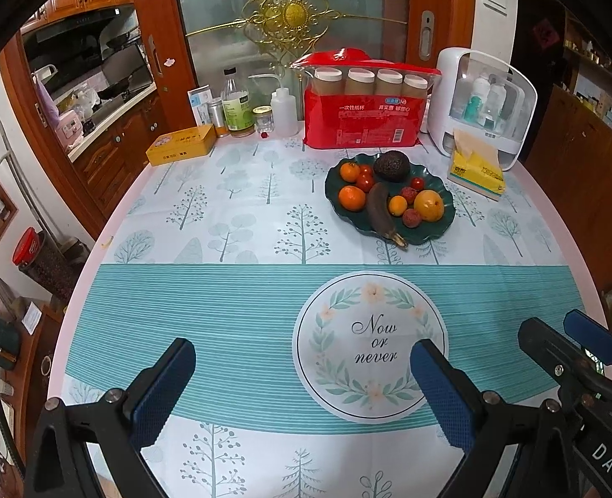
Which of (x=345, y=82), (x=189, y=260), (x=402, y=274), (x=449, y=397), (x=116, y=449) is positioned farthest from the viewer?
(x=345, y=82)

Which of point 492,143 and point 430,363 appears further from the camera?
point 492,143

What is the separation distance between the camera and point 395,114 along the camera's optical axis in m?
0.493

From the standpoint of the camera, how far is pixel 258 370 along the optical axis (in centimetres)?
27.8

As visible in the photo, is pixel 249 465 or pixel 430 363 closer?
pixel 430 363

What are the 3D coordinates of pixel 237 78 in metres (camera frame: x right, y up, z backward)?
(-0.166, 0.433, -0.529)

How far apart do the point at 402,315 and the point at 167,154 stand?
65.1 centimetres

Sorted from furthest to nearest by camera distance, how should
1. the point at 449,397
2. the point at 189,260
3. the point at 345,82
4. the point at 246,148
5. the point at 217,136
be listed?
1. the point at 217,136
2. the point at 246,148
3. the point at 345,82
4. the point at 189,260
5. the point at 449,397

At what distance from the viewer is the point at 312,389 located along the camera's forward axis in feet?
0.863

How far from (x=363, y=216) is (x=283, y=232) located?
133mm

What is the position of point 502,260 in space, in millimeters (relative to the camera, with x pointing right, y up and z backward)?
(350, -12, -361)

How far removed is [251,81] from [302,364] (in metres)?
0.641

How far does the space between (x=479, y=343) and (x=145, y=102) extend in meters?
2.167

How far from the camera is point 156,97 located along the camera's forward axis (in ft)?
4.966

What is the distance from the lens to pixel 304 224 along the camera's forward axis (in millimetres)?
422

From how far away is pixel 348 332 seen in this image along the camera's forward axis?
30.5 centimetres

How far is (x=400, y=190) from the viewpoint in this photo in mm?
460

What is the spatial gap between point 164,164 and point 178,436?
2.077ft

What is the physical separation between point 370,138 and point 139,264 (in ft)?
1.806

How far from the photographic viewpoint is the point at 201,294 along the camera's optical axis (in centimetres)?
34.5

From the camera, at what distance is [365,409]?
24.4 cm

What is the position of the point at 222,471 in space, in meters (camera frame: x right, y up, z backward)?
(-0.094, -0.248, -0.197)

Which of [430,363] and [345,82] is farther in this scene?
[345,82]
